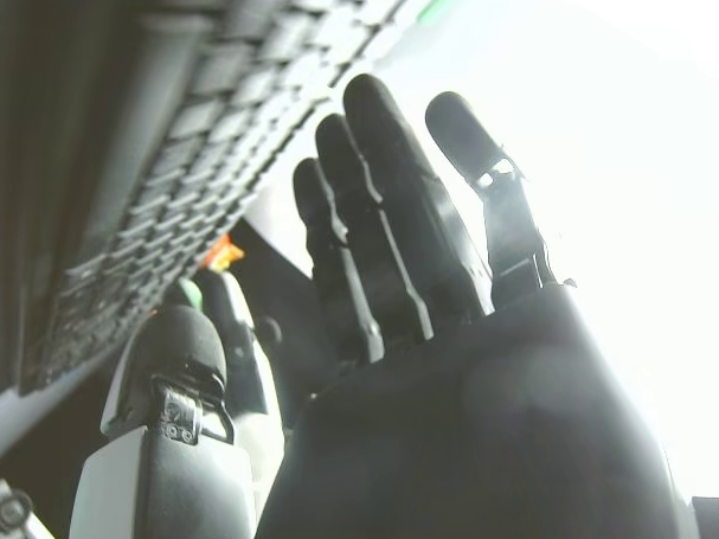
From where the picture was taken, the spot at pixel column 66, row 46 is about 82 mm away.
The range from the camera to the spot at pixel column 65, row 39 is 81 mm.
The real-world distance between the spot at pixel column 65, row 39 and the spot at pixel column 68, row 24 is approximately 4 mm.
The depth of the spot at pixel column 53, row 29 is 80 mm.
The distance between the lens and the spot at pixel column 68, row 24 is 79 mm.
The distance from the spot at pixel column 66, row 46 to the spot at pixel column 53, row 29 is 3 mm.
